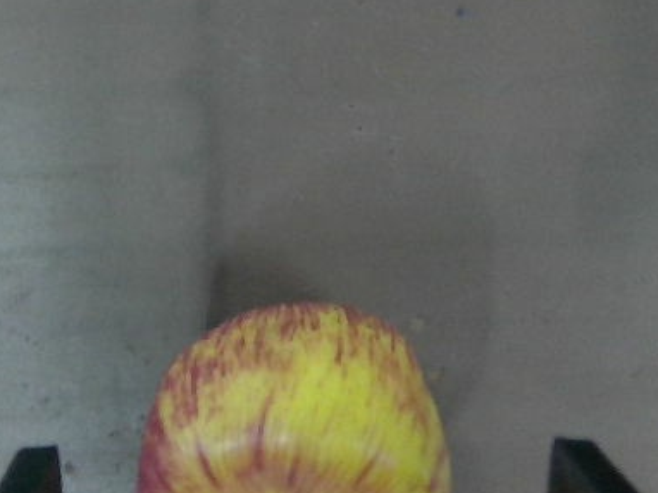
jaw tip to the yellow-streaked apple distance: 0.02m
